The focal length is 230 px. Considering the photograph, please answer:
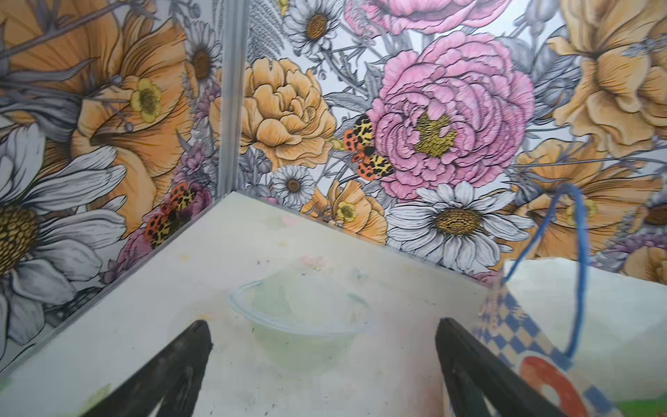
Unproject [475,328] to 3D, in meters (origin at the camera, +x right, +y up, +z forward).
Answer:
(0.170, -0.135, 0.265)

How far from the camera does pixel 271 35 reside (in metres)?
0.53

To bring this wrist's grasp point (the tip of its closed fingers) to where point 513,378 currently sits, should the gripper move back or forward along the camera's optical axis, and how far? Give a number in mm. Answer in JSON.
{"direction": "back", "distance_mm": 29}

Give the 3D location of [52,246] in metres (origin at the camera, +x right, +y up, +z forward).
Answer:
(-0.370, -0.058, 0.318)

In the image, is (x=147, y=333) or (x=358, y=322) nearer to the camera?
(x=147, y=333)

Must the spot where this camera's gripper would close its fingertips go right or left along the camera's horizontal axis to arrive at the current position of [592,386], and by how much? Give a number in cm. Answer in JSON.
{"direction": "right", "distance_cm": 17.4}

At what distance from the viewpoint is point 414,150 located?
1.840 ft

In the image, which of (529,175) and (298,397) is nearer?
(298,397)

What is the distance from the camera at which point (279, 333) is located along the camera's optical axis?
0.39 m

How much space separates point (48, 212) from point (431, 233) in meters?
0.74

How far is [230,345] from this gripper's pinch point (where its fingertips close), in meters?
0.34

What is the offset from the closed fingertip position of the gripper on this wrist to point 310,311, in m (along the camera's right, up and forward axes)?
(-0.027, -0.142, 0.343)

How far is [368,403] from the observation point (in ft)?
1.13

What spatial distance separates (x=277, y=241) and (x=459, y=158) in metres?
0.47

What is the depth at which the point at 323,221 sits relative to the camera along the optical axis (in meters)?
0.70

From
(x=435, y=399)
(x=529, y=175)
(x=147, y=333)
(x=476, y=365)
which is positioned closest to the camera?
(x=476, y=365)

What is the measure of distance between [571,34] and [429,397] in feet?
2.10

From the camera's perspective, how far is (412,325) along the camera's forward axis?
0.47 meters

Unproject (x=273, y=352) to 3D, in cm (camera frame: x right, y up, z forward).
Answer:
(-8.1, -22.0, 36.4)

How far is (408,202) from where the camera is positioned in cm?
61.9

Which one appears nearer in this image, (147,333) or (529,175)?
(147,333)

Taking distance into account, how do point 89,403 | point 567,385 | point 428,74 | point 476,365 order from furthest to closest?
point 428,74, point 89,403, point 567,385, point 476,365

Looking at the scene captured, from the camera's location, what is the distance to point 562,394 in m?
0.17

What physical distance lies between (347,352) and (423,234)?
379 millimetres

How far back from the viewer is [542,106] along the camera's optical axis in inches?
18.63

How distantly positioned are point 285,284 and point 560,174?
2.090 ft

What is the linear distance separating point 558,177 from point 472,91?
26.8cm
